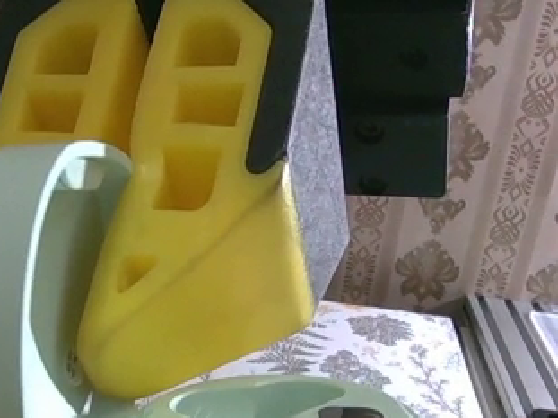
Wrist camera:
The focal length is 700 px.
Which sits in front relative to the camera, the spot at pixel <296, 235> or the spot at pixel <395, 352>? The spot at pixel <296, 235>.
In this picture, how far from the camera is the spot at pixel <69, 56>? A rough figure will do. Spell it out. Twelve centimetres.
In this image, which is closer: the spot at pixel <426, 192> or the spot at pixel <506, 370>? The spot at pixel <426, 192>.
